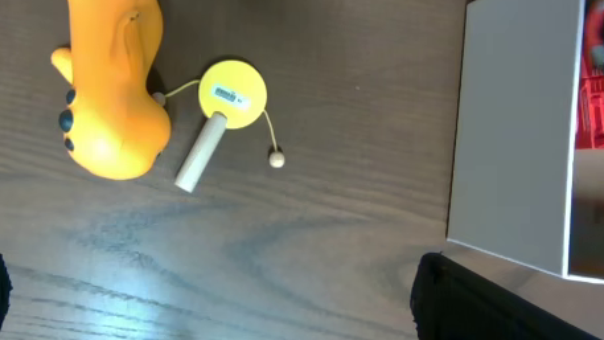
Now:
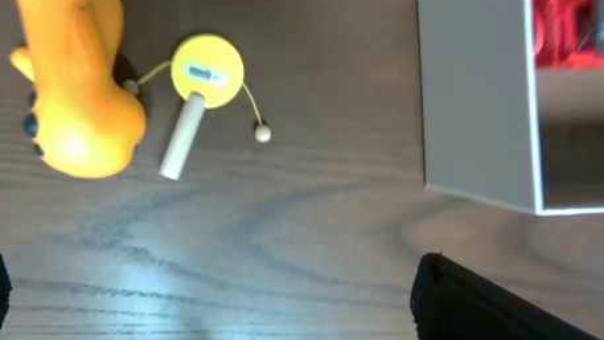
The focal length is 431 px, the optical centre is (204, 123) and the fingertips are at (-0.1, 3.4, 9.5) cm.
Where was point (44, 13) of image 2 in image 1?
[92, 20]
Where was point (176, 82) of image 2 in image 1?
[202, 100]
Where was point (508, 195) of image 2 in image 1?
[531, 256]
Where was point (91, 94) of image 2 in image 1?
[125, 101]
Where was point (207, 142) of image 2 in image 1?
[223, 160]
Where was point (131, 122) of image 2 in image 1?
[157, 132]
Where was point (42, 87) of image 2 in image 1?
[82, 87]
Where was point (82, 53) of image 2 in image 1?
[124, 62]
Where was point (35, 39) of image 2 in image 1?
[79, 42]
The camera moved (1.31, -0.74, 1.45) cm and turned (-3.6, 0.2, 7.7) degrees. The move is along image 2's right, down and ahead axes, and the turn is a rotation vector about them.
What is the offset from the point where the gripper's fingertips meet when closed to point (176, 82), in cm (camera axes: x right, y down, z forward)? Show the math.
Same point in image 1: (202, 100)
Lens distortion: small
Without the rotation = (202, 100) rotated by (3.6, -0.2, -7.7) degrees = (196, 73)
Shift in x = 196 - 176 = 20 px
Pixels from centre = 196 - 204 = -8 px
Depth = (focal length * move right - pixels from centre * move ahead) / shift = (431 * 1.31 - (-8) * 1.45) / 20 = (564.61 - (-11.6)) / 20 = 576.21 / 20 = 28.8 cm
Right of the camera = (x - centre x) * depth / focal length = (176 - 204) * 28.8 / 431 = -1.9 cm
Down from the camera = (y - centre y) * depth / focal length = (82 - 123) * 28.8 / 431 = -2.7 cm
From the fingertips = (right, down, depth) - fingertips = (-1.9, -2.7, 28.8) - (-0.1, 3.4, 9.5) = (-1.8, -6.1, 19.3) cm
Between the fingers? no
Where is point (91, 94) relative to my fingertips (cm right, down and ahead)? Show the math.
Same point in image 1: (125, 101)
Lens distortion: small
Without the rotation = (125, 101) rotated by (3.6, -0.2, -7.7) degrees = (119, 85)
Shift in x = 119 - 91 = 28 px
Pixels from centre = 119 - 204 = -85 px
Depth = (focal length * move right - pixels from centre * move ahead) / shift = (431 * 1.31 - (-85) * 1.45) / 28 = (564.61 - (-123.25)) / 28 = 687.86 / 28 = 24.6 cm
Right of the camera = (x - centre x) * depth / focal length = (91 - 204) * 24.6 / 431 = -6.4 cm
Down from the camera = (y - centre y) * depth / focal length = (94 - 123) * 24.6 / 431 = -1.7 cm
From the fingertips = (right, down, depth) - fingertips = (-6.4, -1.7, 24.6) - (-0.1, 3.4, 9.5) = (-6.3, -5.1, 15.1) cm
Between the fingers? no
